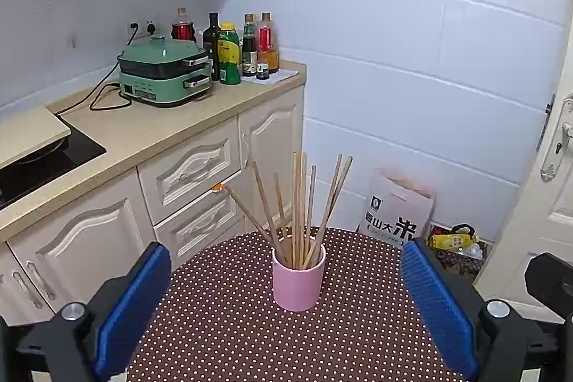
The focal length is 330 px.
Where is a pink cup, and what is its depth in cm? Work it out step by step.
Location: (297, 291)
Edge pixels: (272, 278), (322, 278)
Span in pixels = 322 - 272 = 50 px
True span ≈ 7.3 cm
Distance = focal length × true span / span in pixels = 330 × 7.3 / 50 = 48.2 cm
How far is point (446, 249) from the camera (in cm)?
109.2
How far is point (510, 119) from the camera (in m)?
0.88
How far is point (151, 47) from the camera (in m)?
0.94
